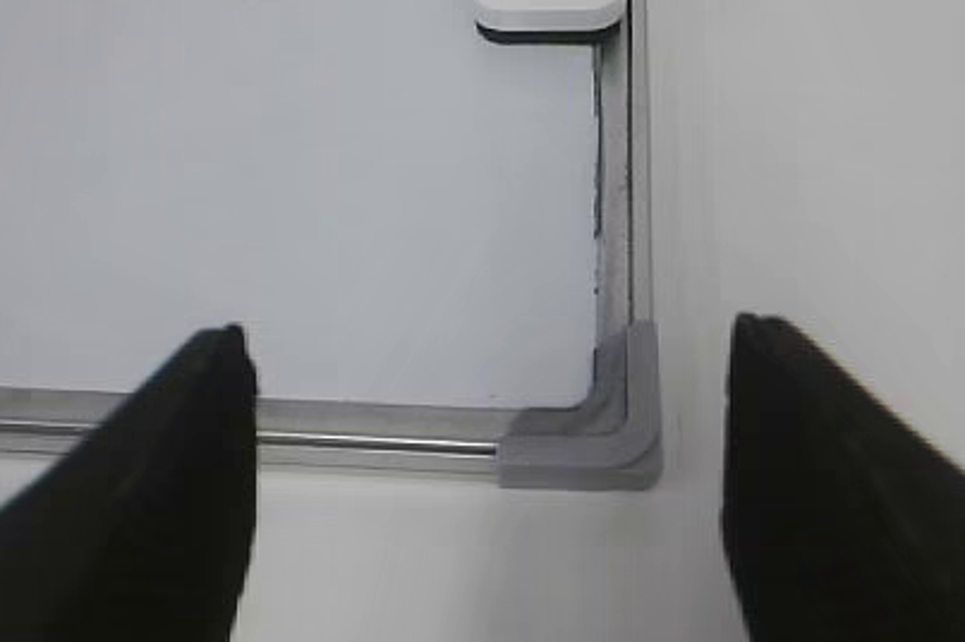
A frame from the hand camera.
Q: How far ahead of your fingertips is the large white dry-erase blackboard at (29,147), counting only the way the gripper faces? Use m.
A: 0.287
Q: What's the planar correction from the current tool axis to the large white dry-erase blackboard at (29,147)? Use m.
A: 0.156 left, 0.096 down
